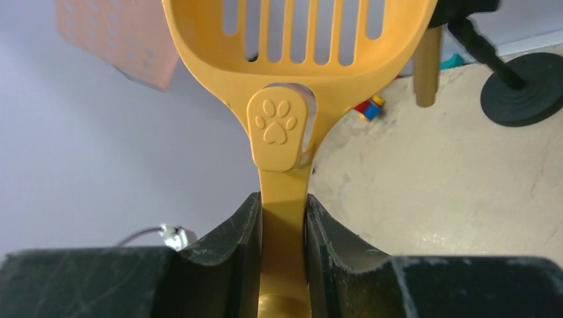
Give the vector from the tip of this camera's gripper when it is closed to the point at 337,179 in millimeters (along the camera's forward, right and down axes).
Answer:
(543, 123, 12)

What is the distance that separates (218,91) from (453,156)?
46.2 cm

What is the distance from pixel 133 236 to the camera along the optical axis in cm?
85.5

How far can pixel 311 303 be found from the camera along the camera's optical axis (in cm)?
11.2

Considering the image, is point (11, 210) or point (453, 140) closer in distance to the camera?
point (453, 140)

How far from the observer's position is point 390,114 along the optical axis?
0.610 meters

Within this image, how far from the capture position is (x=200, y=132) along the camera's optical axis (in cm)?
93.0

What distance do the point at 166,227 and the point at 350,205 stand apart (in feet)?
1.216

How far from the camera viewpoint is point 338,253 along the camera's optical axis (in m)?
0.083

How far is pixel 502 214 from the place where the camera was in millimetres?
381

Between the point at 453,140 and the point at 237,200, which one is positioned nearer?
the point at 453,140

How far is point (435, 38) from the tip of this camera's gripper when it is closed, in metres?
0.301

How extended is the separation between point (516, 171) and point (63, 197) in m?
1.001

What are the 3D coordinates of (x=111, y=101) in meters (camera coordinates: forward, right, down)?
(0.806, -0.496, -0.174)

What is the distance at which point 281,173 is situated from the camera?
11.0 cm

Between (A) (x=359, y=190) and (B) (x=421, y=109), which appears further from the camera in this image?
(A) (x=359, y=190)

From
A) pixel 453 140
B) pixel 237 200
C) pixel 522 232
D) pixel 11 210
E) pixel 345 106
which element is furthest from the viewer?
pixel 237 200

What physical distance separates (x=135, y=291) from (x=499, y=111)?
0.505 m

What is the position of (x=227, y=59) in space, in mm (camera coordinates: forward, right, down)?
(126, -26, -45)

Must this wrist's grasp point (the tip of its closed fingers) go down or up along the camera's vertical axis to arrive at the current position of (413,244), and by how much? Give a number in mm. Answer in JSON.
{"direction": "down", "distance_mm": 110}

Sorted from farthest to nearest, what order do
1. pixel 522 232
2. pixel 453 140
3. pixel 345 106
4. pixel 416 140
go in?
pixel 416 140 > pixel 453 140 > pixel 522 232 > pixel 345 106

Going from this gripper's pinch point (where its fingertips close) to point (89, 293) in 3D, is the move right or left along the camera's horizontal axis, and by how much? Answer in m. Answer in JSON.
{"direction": "left", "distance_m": 0.021}

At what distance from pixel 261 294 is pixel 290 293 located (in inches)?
0.48

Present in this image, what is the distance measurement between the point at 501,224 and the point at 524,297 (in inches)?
17.27

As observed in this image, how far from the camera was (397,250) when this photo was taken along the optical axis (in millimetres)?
497

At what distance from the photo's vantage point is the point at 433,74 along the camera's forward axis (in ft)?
1.189

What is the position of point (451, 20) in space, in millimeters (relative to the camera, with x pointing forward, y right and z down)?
(314, 181, -157)
